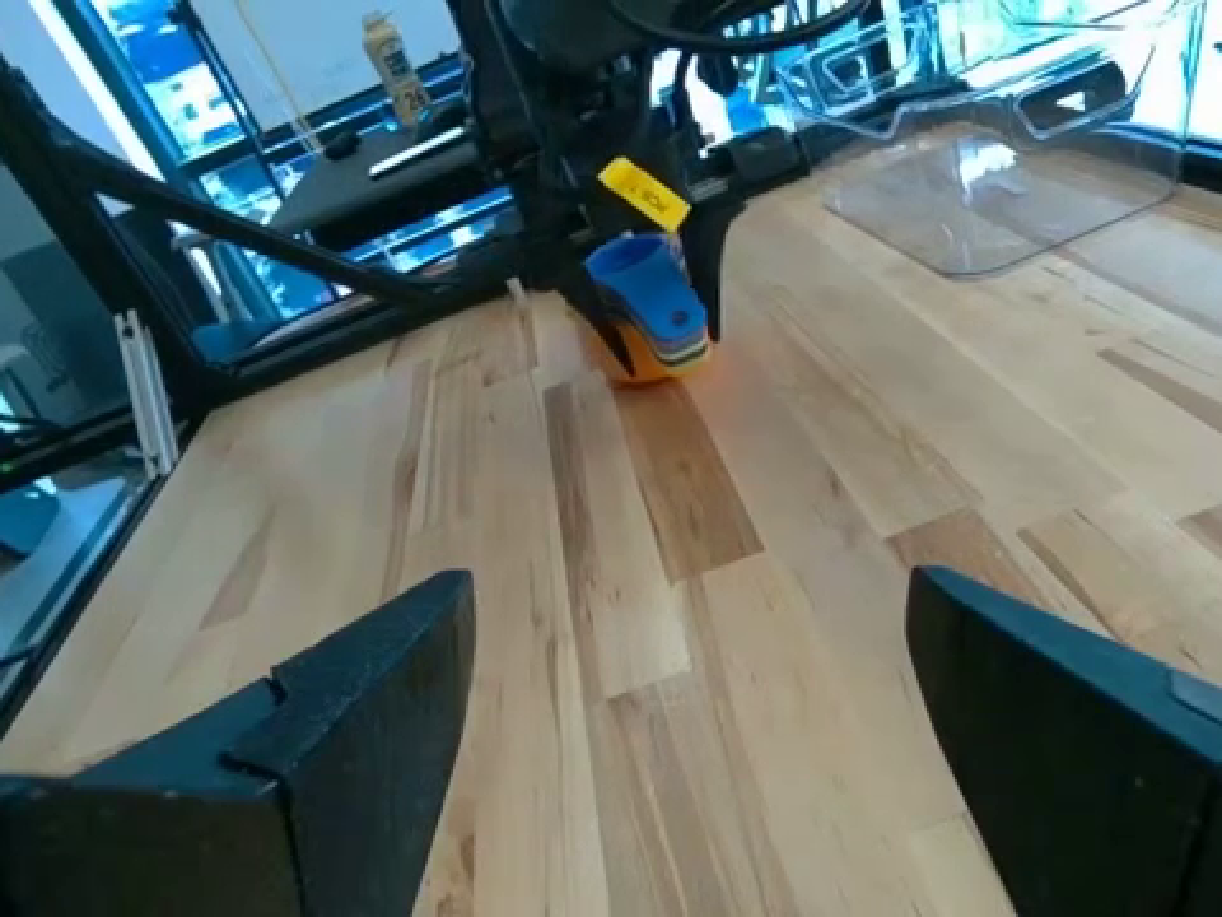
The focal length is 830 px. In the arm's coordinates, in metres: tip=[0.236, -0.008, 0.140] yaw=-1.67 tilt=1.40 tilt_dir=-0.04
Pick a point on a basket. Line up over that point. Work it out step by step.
Basket: at (1014, 154)
Where the gripper would land: below the picture
Gap right in the picture ~ 0.192 m
Gap up in the picture ~ 0.396 m
Picture right, in the arm's axes = (cos(yaw), sin(yaw)) = (cos(-1.67), sin(-1.67)) = (-0.099, -0.995)
Picture up, in the arm's axes = (-sin(yaw), cos(yaw)) = (0.995, -0.099)
Move = gap right * picture right + gap up * picture up = 0.192 * (-0.099, -0.995) + 0.396 * (0.995, -0.099) = (0.375, -0.230) m
Target = tip + move = (0.236, -0.008) + (0.375, -0.230) = (0.611, -0.238) m
Length of the move = sqrt(0.375**2 + (-0.230)**2) = 0.440 m
Already lined up (within 0.02 m)? 0.440 >= 0.02, so no
